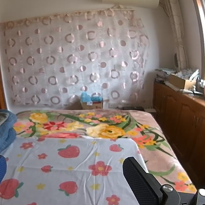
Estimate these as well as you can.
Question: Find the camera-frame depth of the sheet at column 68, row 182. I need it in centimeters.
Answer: Approx. 34 centimeters

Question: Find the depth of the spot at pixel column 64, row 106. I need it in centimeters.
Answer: Approx. 225 centimeters

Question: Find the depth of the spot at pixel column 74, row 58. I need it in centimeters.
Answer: Approx. 206 centimeters

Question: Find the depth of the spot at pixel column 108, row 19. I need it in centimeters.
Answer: Approx. 192 centimeters

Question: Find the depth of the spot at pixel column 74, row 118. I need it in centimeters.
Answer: Approx. 143 centimeters

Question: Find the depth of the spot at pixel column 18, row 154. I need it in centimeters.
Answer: Approx. 43 centimeters

